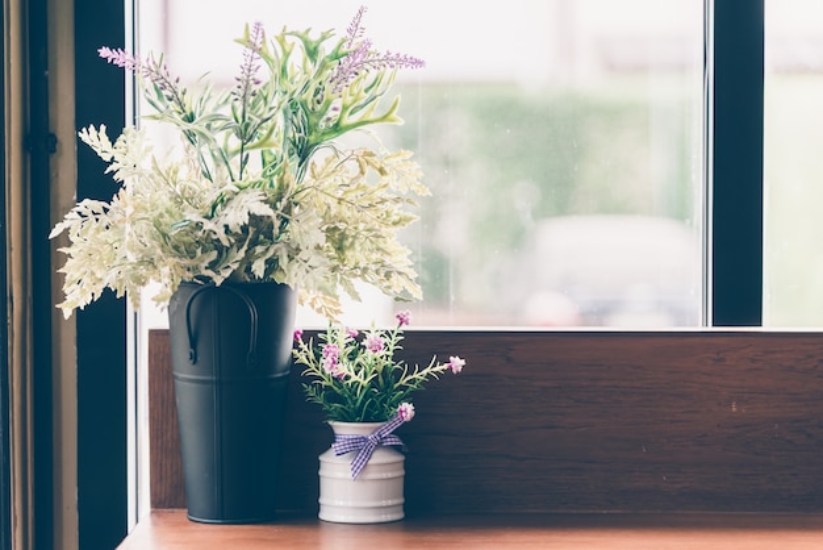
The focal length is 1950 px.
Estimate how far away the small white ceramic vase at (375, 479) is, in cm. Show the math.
Edge pixels: (361, 422), (361, 524)
Actual size ~ 9.3 cm
Size in pixels = 524 - 422 = 102 px
Distance from the camera = focal length * actual size / size in pixels = 1950 * 9.3 / 102 = 177.8 cm
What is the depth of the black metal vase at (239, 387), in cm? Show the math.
Edge pixels: (231, 282), (231, 523)
Actual size ~ 21.9 cm
Size in pixels = 523 - 282 = 241 px
Distance from the camera = focal length * actual size / size in pixels = 1950 * 21.9 / 241 = 177.2 cm
